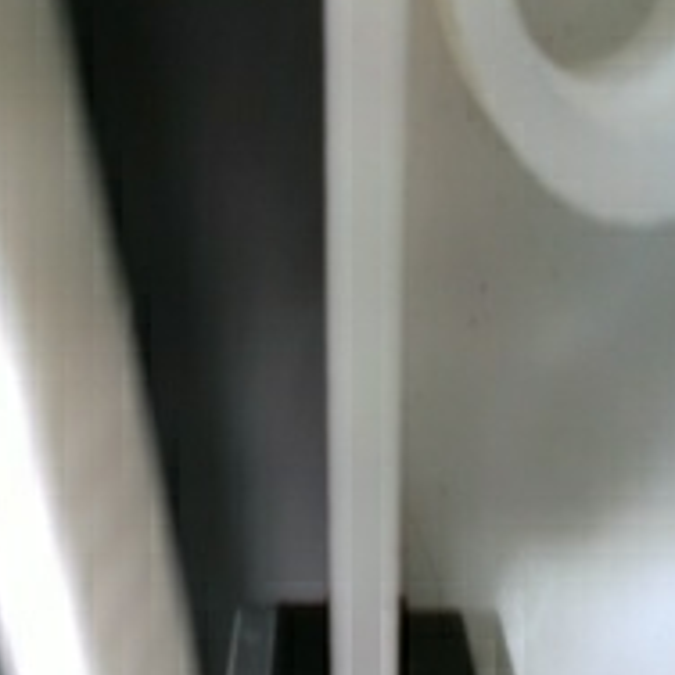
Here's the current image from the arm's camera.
How far does the surface at (1, 669) lie from the point of view of this shot (cm)? Format: JSON
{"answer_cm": 15.7}
Give the depth of the surface at (120, 673) relative to the camera. Use cm. Format: JSON
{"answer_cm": 12.2}
Distance of the surface at (120, 673) relative to the surface at (159, 77) (cm)? Format: JSON
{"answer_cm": 7.2}
Where along the depth axis is the surface at (177, 418), counting from the camera (cm)? Format: JSON
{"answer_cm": 13.0}
